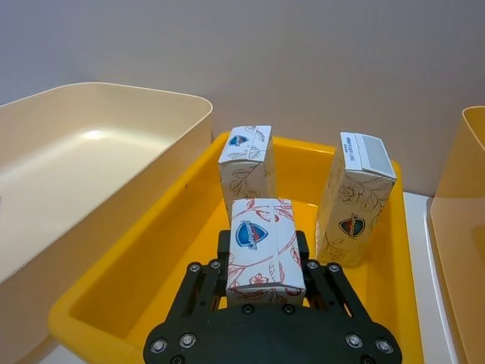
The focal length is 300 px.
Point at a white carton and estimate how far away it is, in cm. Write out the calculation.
Position in the image: (265, 274)
Edges: (230, 252), (299, 251)
Apparent span = sqrt((299 - 230)**2 + (252 - 251)**2) = 69 px
True span ~ 3.4 cm
Distance from the camera = focal length * true span / apparent span = 300 * 3.4 / 69 = 14.8 cm
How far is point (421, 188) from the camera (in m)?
0.352
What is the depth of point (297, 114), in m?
0.362
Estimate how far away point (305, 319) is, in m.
0.116
